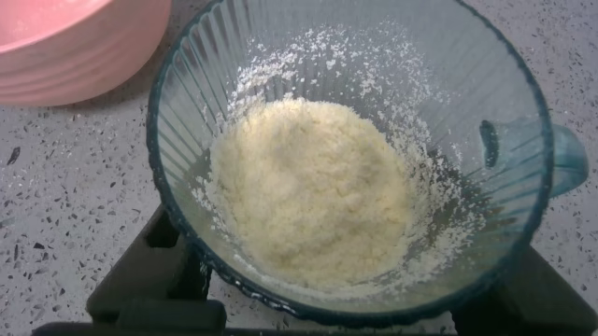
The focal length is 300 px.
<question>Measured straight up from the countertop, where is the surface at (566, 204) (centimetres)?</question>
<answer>The surface at (566, 204) is 0.0 cm above the countertop.</answer>
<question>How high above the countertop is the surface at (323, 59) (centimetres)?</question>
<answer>The surface at (323, 59) is 6.6 cm above the countertop.</answer>
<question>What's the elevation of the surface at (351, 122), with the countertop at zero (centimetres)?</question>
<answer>The surface at (351, 122) is 5.1 cm above the countertop.</answer>
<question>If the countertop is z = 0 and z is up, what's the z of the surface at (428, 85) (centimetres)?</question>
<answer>Relative to the countertop, the height of the surface at (428, 85) is 7.2 cm.</answer>
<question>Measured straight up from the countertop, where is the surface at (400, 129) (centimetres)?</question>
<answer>Relative to the countertop, the height of the surface at (400, 129) is 5.5 cm.</answer>
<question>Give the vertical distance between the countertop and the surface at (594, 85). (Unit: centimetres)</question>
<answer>Measured up from the countertop, the surface at (594, 85) is at 0.0 cm.</answer>
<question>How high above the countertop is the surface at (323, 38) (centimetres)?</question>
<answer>The surface at (323, 38) is 7.2 cm above the countertop.</answer>
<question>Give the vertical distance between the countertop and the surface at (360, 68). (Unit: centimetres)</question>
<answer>Relative to the countertop, the height of the surface at (360, 68) is 6.5 cm.</answer>
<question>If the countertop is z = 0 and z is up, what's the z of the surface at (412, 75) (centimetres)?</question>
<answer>Measured up from the countertop, the surface at (412, 75) is at 7.1 cm.</answer>
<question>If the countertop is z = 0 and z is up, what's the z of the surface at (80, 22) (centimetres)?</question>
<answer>Measured up from the countertop, the surface at (80, 22) is at 7.3 cm.</answer>
